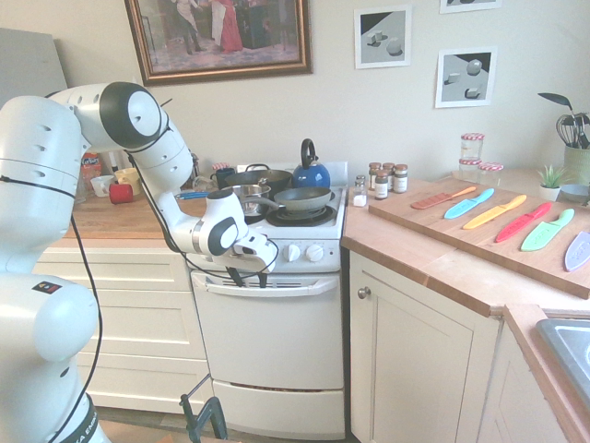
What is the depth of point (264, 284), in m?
1.098
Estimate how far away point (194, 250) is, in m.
0.900
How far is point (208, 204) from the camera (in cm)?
91.0
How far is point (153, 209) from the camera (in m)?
0.852
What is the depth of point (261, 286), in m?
1.093
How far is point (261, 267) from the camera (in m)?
1.023
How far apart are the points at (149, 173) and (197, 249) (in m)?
0.245
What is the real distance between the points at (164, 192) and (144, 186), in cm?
5.9
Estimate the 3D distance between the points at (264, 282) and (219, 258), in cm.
15.2
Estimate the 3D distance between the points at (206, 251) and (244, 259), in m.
0.170
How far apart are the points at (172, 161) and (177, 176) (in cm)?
3.6
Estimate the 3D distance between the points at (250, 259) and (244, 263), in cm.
3.1
